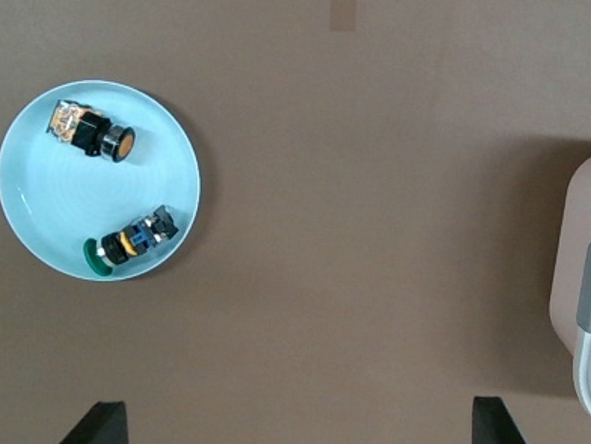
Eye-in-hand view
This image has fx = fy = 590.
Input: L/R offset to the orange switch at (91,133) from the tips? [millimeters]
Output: 210 mm to the left
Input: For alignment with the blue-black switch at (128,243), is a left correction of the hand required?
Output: yes
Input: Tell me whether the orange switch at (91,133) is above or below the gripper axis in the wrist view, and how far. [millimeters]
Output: 80 mm up
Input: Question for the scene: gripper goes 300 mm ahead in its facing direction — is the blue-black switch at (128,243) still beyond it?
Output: yes
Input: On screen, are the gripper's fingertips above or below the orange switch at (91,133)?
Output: below
